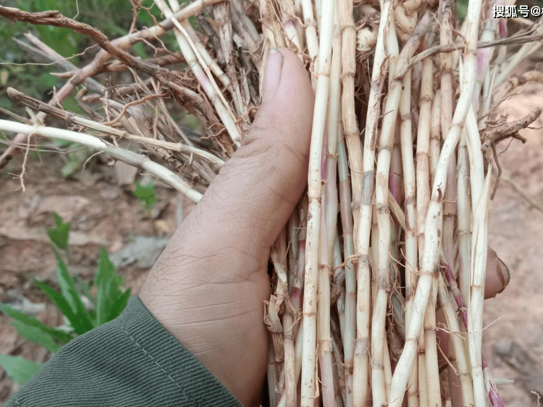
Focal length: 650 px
depth from camera for the green leaf at <72, 294> Answer: Close to 0.413m.
Is the surface at <376, 138> less than 0.41m away from where the picture was taken? Answer: yes
Work out how far the surface at <205, 281> is from the camera's viewpoint. Answer: Around 0.252m.
How far from the camera would you say the surface at <283, 216> is? Answer: Somewhere near 0.256m.
How far is it from the green leaf at <72, 294> over to the surface at <266, 246>? Answer: They're about 0.207m apart.
Compute the depth of the surface at <266, 246> in camera coordinates. Answer: Roughly 0.256m.
If you measured straight from the surface at <376, 138> to the surface at <283, 216> with a ruler, what would you get? Answer: It's about 0.048m.
